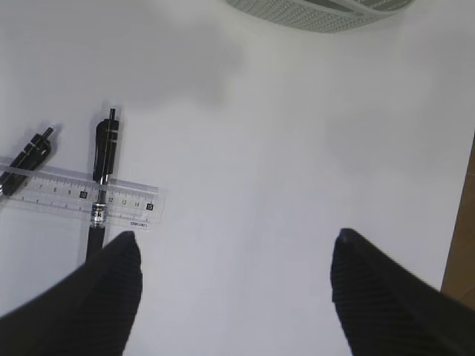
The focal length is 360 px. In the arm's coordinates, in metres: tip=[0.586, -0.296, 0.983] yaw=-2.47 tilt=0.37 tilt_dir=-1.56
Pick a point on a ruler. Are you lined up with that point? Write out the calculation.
Ruler: pixel (52, 190)
Spot straight below the gripper: (177, 164)
Offset right in the image ≈ -0.094 m
Offset up in the image ≈ -0.016 m
Image right, in the arm's axes = (cos(yaw), sin(yaw)) = (cos(-2.47), sin(-2.47)) = (-0.783, -0.622)
Image up, in the arm's axes = (-sin(yaw), cos(yaw)) = (0.622, -0.783)
Move = offset right × image right + offset up × image up = -0.094 × (-0.783, -0.622) + (-0.016) × (0.622, -0.783) = (0.064, 0.071) m
Goal = tip + move = (0.586, -0.296) + (0.064, 0.071) = (0.650, -0.225) m
Length of the move = √(0.064² + 0.071²) = 0.096 m
Lined up (within 0.02 m)? 0.096 ≥ 0.02, so no
